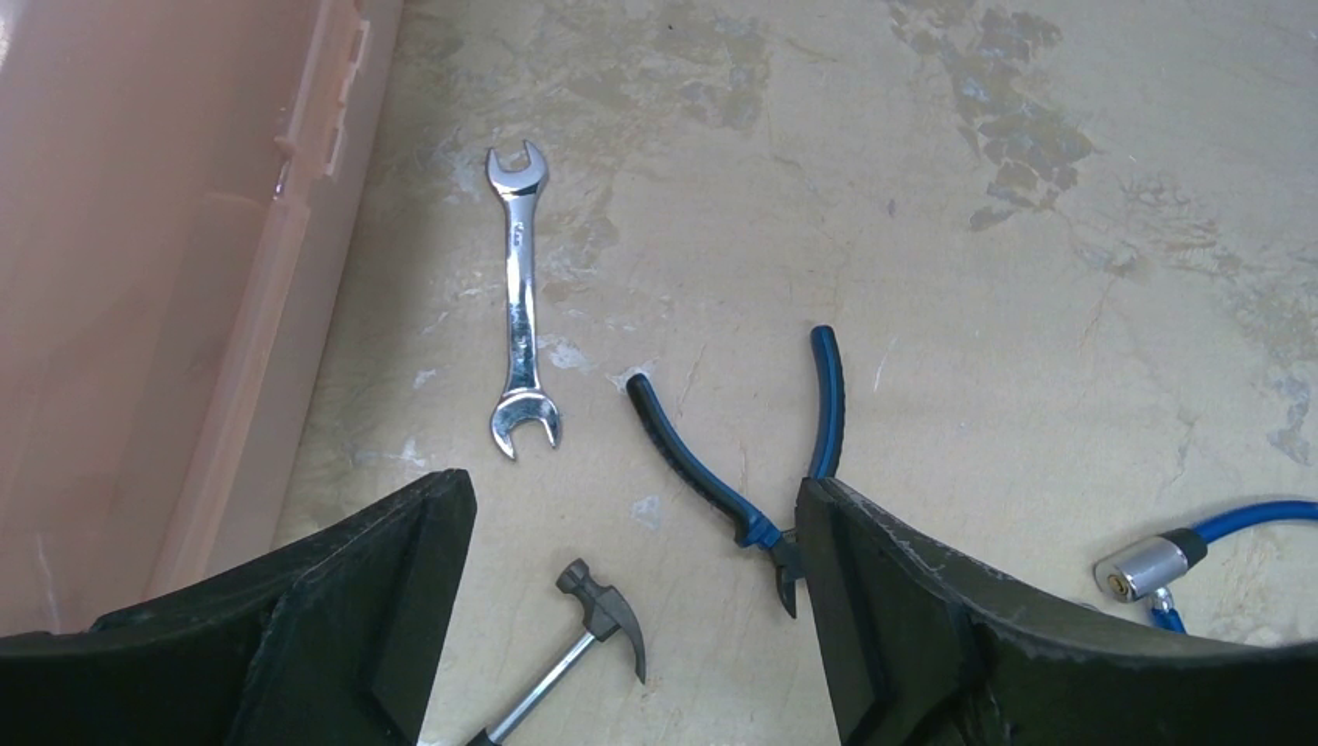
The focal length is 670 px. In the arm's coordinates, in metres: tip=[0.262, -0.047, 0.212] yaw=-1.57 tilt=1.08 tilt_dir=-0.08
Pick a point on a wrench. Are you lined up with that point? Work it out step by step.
Wrench: pixel (524, 404)
Spot straight below the gripper: (590, 515)
Offset right in the image ~ -0.035 m
Offset up in the image ~ 0.056 m
Image right, in the arm's axes = (cos(yaw), sin(yaw)) = (cos(-1.57), sin(-1.57)) = (0.001, -1.000)
Image up, in the arm's axes = (-sin(yaw), cos(yaw)) = (1.000, 0.001)
Move = offset right * image right + offset up * image up = -0.035 * (0.001, -1.000) + 0.056 * (1.000, 0.001) = (0.056, 0.035) m
Goal = tip + move = (0.262, -0.047) + (0.056, 0.035) = (0.318, -0.012) m
Length of the move = sqrt(0.056**2 + 0.035**2) = 0.066 m
Lined up (within 0.02 m)? 0.066 >= 0.02, so no
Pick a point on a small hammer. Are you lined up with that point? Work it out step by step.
Small hammer: pixel (611, 617)
Spot straight below the gripper: (590, 515)
Offset right in the image ~ 0.011 m
Offset up in the image ~ -0.048 m
Image right, in the arm's axes = (cos(yaw), sin(yaw)) = (cos(-1.57), sin(-1.57)) = (0.001, -1.000)
Image up, in the arm's axes = (-sin(yaw), cos(yaw)) = (1.000, 0.001)
Move = offset right * image right + offset up * image up = 0.011 * (0.001, -1.000) + (-0.048) * (1.000, 0.001) = (-0.048, -0.011) m
Goal = tip + move = (0.262, -0.047) + (-0.048, -0.011) = (0.214, -0.058) m
Length of the move = sqrt((-0.048)**2 + (-0.011)**2) = 0.049 m
Lined up (within 0.02 m)? 0.049 >= 0.02, so no
